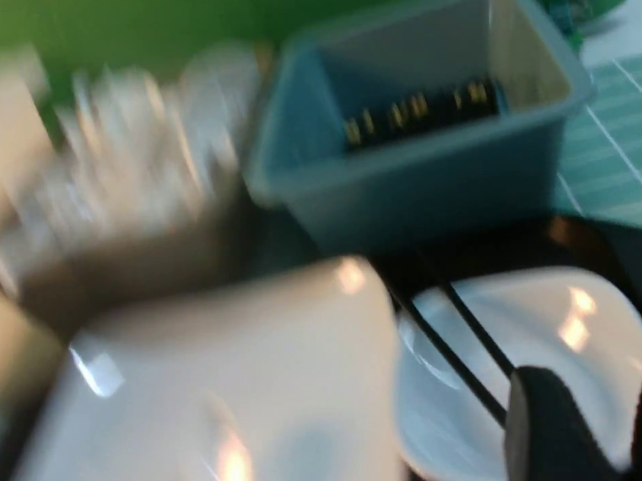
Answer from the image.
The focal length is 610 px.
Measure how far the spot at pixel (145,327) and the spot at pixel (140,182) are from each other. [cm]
11.6 centimeters.
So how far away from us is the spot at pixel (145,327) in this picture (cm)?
45.4 centimeters.
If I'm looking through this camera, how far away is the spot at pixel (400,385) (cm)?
31.3 centimeters.
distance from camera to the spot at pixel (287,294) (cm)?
42.9 centimeters.
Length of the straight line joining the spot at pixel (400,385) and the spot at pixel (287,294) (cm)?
13.7 centimeters.
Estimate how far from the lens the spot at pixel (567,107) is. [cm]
34.7 centimeters.
